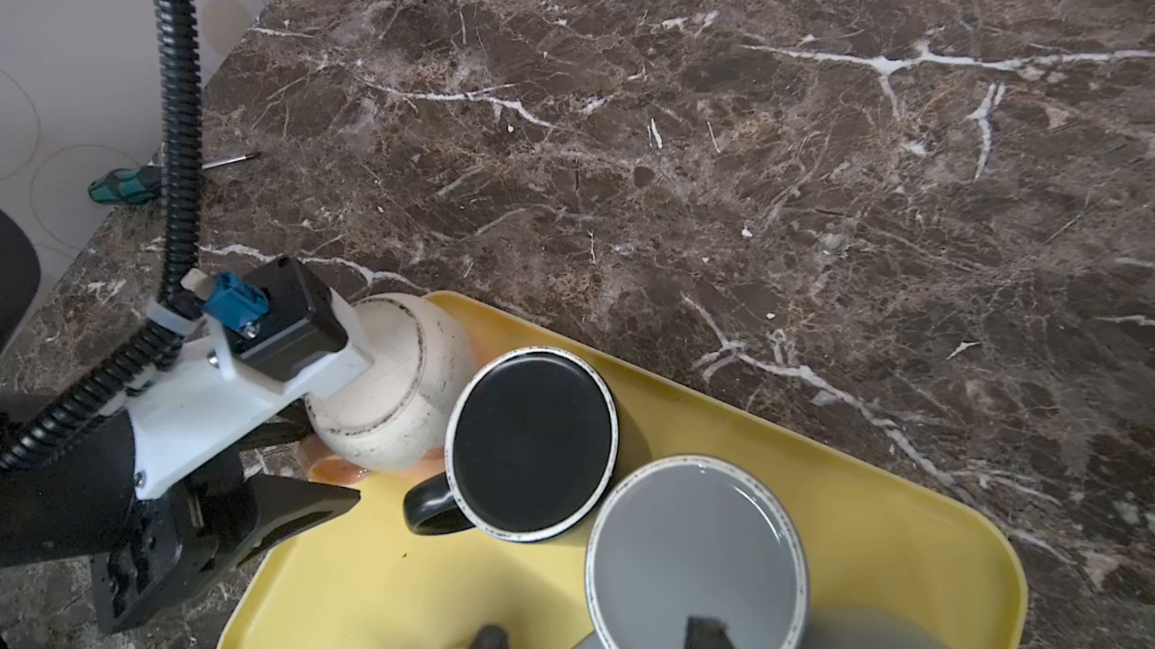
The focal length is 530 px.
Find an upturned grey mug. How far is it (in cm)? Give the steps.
Position in the image: (694, 568)
Opposite edges: (585, 574), (808, 589)
Span in pixels = √((808 - 585)² + (589 - 574)²) = 224 px
Real span ≈ 7.4 cm
Depth = focal length · real span / span in pixels = 530 · 7.4 / 224 = 17.5 cm
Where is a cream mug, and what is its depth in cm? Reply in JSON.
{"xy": [386, 390], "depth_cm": 25.5}
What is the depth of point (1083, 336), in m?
0.281
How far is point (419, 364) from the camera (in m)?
0.255
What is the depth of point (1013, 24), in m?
0.352
